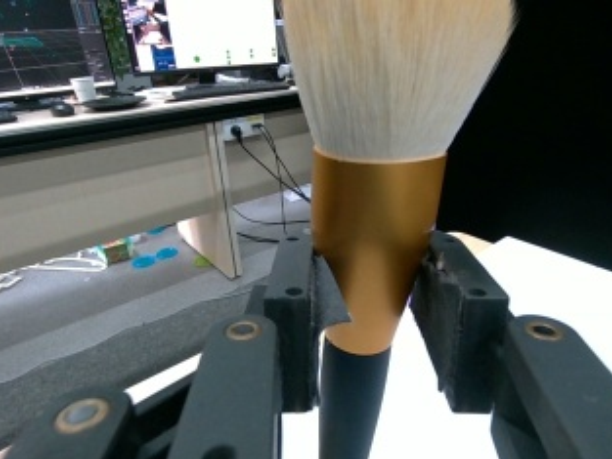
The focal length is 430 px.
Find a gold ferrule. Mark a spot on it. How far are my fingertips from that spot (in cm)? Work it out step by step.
Where the fingertips would meet: at (369, 262), depth ≈ 11.4 cm
Gold ferrule: at (374, 198), depth ≈ 8.4 cm
Ahead = object depth − fingertip depth = 8.4 − 11.4 = -3.0 cm
Right of the fingertips ≈ -0.1 cm
Down from the fingertips ≈ -1.5 cm
Distance = √(ahead² + right² + down²) = √((-3.0)² + (-0.1)² + (-1.5)²) = 3.4 cm
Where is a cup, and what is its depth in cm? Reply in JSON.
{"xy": [83, 83], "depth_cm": 140.7}
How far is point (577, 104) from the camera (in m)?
0.985
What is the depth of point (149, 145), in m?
1.407
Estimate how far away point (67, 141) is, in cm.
83.9
